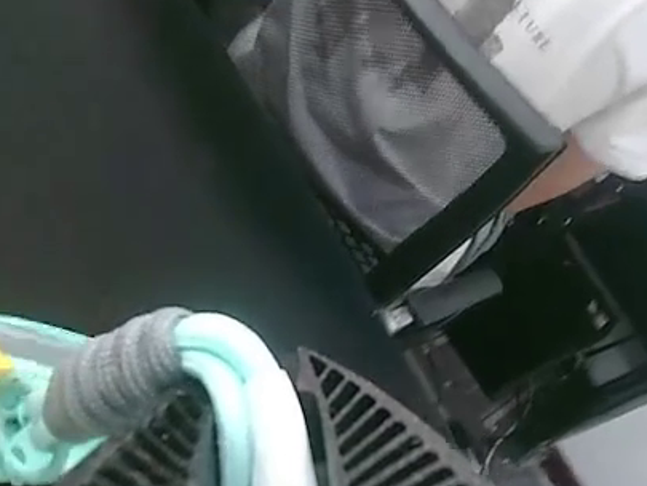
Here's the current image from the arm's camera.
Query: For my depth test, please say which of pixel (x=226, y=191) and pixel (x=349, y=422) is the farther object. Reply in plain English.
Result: Farther: pixel (x=226, y=191)
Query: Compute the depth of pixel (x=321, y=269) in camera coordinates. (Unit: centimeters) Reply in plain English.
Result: I'd estimate 57.2cm.
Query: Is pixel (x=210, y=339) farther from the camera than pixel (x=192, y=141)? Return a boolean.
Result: False
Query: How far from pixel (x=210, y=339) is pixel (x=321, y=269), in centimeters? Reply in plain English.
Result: About 45.6cm apart.
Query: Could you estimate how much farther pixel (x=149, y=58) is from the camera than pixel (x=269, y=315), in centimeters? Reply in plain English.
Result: By about 9.3cm.
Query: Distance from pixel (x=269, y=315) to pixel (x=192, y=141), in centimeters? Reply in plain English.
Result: Around 15.8cm, point to point.
